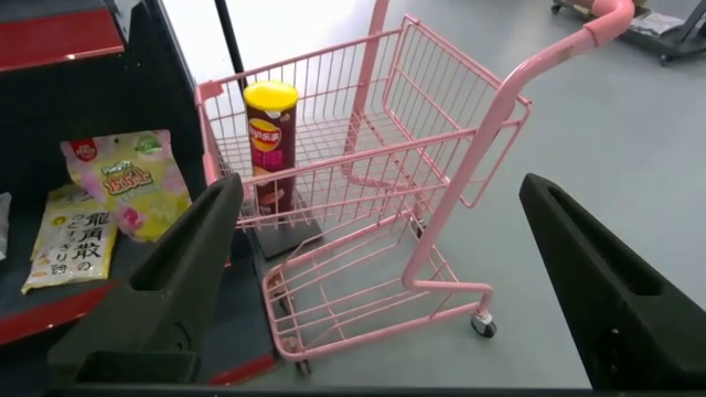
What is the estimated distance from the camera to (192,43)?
7.702 feet

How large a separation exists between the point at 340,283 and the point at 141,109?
0.741 m

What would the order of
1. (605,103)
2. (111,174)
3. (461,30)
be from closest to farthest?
(111,174)
(605,103)
(461,30)

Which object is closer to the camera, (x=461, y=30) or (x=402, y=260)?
(x=402, y=260)

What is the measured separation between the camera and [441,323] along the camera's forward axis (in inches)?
44.20

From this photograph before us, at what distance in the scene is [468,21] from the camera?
2904 mm

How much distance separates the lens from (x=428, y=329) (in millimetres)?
1111

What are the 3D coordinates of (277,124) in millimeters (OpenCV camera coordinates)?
(-94, -96, 465)

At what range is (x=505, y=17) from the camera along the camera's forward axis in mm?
2943

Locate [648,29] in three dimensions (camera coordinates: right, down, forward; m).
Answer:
(2.104, -1.203, 2.540)

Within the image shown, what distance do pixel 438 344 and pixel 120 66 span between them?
41.46 inches

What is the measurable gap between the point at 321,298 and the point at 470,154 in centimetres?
73.9

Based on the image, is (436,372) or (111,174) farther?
(436,372)

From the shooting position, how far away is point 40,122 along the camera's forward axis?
68.5cm

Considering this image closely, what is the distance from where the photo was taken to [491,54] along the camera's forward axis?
8.248ft

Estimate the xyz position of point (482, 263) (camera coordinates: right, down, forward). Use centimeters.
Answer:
(46.4, 22.6, 126.8)

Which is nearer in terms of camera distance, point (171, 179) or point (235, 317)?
point (171, 179)

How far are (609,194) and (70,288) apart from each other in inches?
71.84

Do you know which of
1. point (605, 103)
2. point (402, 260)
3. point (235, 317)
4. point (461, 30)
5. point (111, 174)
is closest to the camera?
point (111, 174)

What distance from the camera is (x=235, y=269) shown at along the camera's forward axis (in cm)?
108.6

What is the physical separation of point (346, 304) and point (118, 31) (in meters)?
0.922

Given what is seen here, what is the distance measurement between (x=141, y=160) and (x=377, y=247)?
84.3cm

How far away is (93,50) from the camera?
1.235 feet
